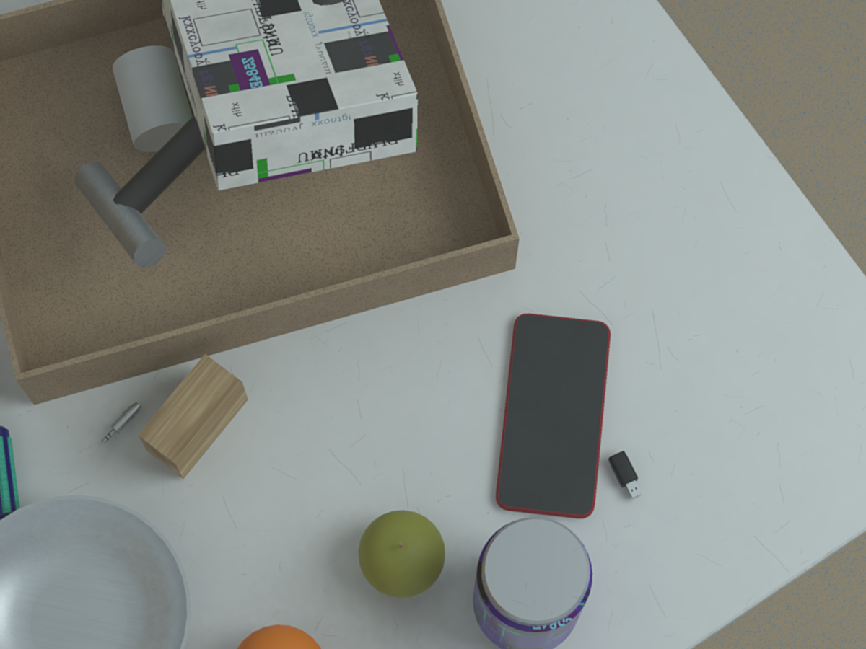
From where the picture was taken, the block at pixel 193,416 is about 1.6 m away.
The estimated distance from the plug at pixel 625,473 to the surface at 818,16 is 1.2 m.
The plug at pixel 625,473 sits 1.6 m from the camera.
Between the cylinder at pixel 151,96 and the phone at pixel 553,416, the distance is 0.4 m.
